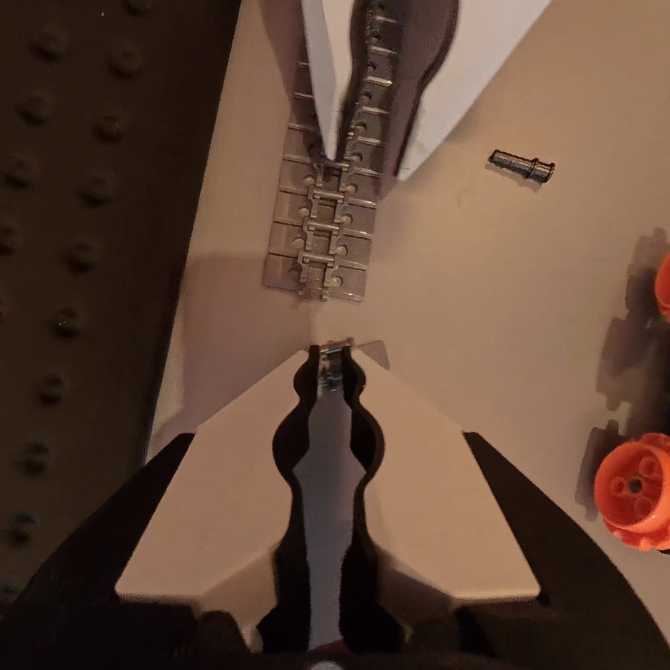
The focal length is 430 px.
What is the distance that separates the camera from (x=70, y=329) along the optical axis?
13.7 cm

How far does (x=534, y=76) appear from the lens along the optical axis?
7.56 inches

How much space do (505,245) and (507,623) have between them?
0.493 feet

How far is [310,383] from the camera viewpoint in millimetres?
119

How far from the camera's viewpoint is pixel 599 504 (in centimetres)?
15.2

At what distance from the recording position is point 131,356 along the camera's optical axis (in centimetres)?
14.1

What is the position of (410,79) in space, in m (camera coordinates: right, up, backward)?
(0.030, 0.097, -0.186)

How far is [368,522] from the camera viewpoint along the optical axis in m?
0.070

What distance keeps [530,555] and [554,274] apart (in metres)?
0.139

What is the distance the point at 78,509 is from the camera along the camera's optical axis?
127 millimetres

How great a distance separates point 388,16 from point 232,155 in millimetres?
82

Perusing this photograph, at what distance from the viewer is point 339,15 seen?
12.1 cm

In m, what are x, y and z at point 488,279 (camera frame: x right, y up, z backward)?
(0.061, 0.019, -0.175)

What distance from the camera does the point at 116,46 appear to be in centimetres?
15.5

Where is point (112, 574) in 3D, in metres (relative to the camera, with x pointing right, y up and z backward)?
(-0.034, -0.037, -0.060)
